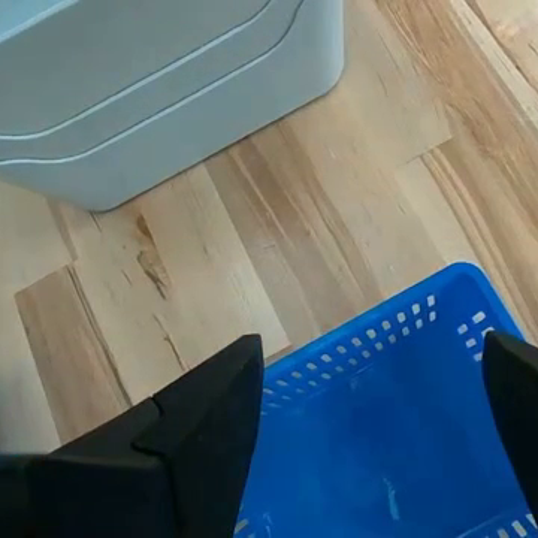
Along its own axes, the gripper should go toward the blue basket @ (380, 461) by 0.5in to the right and 4.4in down.
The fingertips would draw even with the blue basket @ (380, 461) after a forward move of 3.5in.
